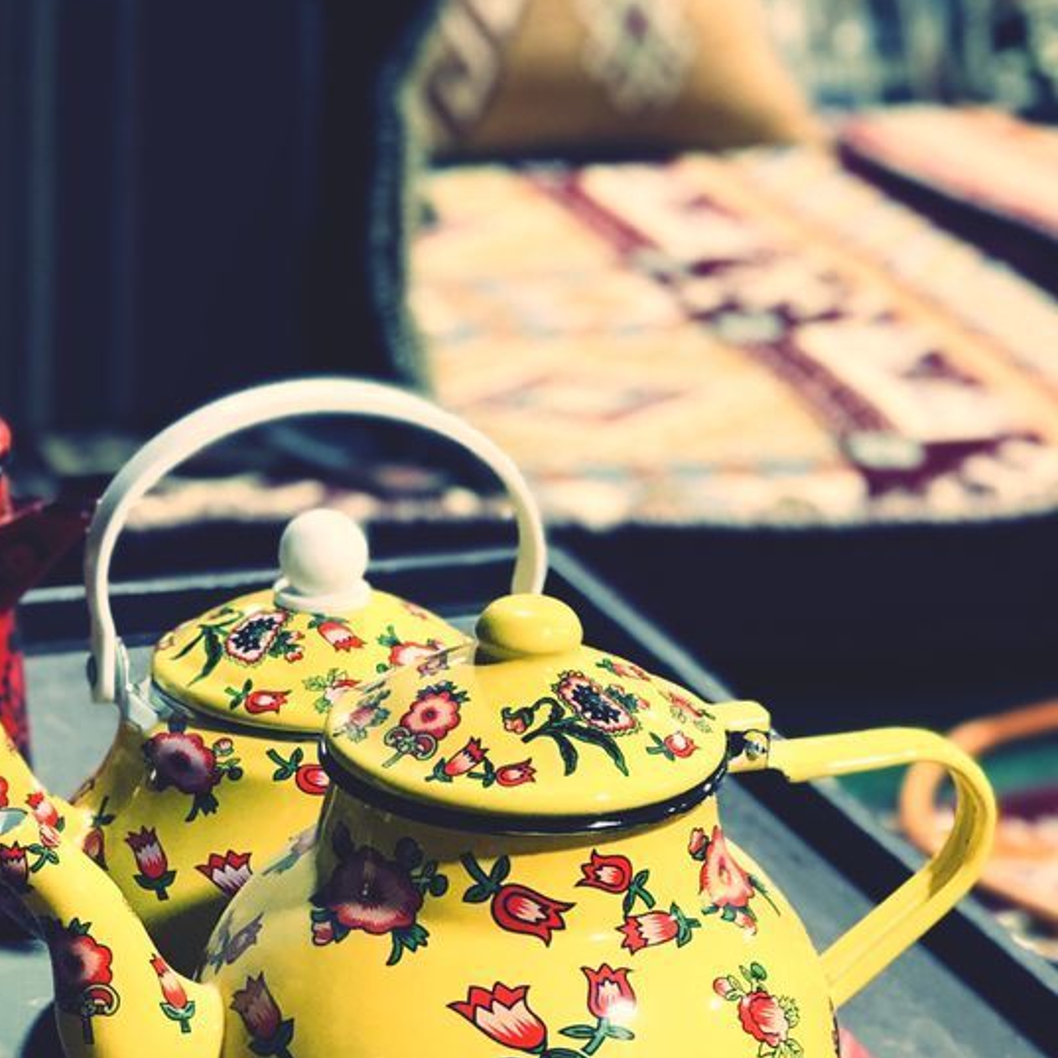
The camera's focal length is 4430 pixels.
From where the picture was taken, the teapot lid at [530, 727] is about 1.25 meters away.
